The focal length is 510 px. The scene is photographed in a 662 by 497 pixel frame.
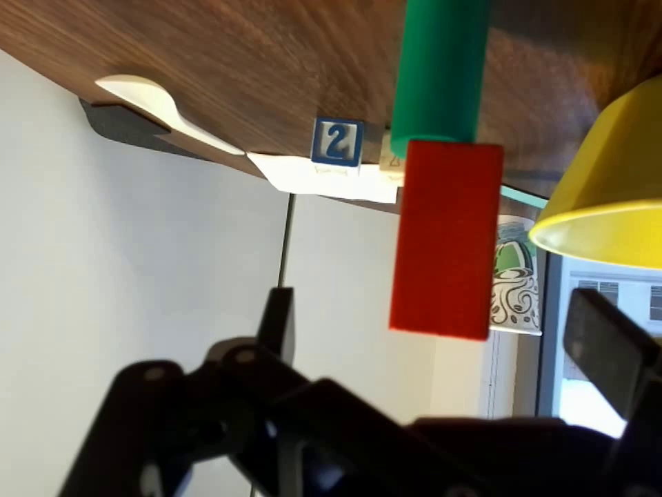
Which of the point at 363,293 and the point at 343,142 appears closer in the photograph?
the point at 343,142

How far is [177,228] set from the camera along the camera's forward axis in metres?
1.628

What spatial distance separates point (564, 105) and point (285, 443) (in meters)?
0.235

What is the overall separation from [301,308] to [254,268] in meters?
0.210

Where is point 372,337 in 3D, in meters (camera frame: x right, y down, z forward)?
(0.144, 0.312, 1.763)

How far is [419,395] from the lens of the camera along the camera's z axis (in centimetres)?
179.1

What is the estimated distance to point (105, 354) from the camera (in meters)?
1.567

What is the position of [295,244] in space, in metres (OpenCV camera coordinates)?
(-0.120, -0.015, 1.720)

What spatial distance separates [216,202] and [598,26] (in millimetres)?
1549

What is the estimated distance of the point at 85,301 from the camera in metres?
1.549

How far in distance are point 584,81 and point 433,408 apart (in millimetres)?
1696

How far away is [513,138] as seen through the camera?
0.309m

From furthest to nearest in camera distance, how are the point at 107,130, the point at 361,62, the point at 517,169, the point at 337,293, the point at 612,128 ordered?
the point at 337,293 → the point at 107,130 → the point at 517,169 → the point at 361,62 → the point at 612,128

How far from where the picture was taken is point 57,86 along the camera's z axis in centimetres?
153.5

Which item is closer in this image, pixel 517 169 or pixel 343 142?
pixel 343 142

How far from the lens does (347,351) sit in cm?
174.2

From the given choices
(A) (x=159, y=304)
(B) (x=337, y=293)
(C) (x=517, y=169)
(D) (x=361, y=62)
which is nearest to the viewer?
(D) (x=361, y=62)

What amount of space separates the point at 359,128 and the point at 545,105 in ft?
0.346

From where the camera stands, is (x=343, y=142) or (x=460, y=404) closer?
(x=343, y=142)

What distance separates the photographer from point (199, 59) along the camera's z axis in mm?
259

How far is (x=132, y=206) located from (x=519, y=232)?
135.9cm

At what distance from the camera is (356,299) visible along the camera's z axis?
175.7 centimetres

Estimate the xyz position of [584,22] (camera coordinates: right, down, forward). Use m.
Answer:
(0.094, -0.084, 0.188)
